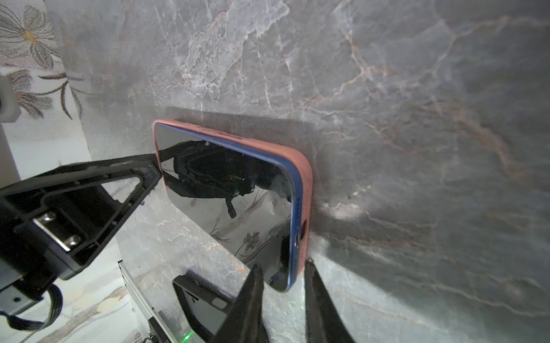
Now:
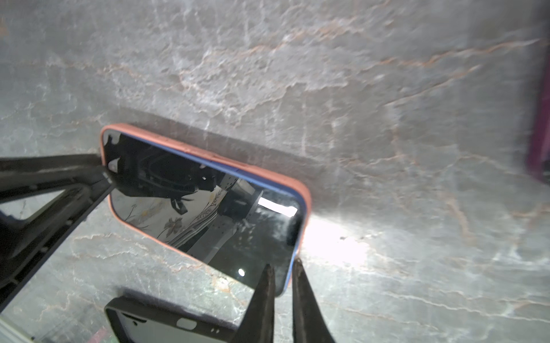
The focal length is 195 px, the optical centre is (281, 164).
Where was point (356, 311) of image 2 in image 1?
[368, 306]
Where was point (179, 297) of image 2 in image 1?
[214, 277]
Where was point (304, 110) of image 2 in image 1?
[261, 59]
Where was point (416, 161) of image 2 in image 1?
[390, 70]
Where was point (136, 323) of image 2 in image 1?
[193, 300]
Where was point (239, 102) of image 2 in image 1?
[216, 76]
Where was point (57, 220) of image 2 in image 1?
moved
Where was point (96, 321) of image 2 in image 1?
[175, 297]
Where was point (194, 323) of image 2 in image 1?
[225, 303]
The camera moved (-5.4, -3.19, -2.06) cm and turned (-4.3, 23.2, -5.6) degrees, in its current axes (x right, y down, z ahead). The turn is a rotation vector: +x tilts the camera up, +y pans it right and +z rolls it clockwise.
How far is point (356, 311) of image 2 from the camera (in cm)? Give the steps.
Same point in image 1: (368, 306)
Lens distortion: small, but non-square pixels can throw off triangulation
Depth ≈ 12.7 cm
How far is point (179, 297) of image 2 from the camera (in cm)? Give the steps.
Same point in image 1: (214, 277)
Lens distortion: small, but non-square pixels can throw off triangulation
Depth ≈ 17.5 cm
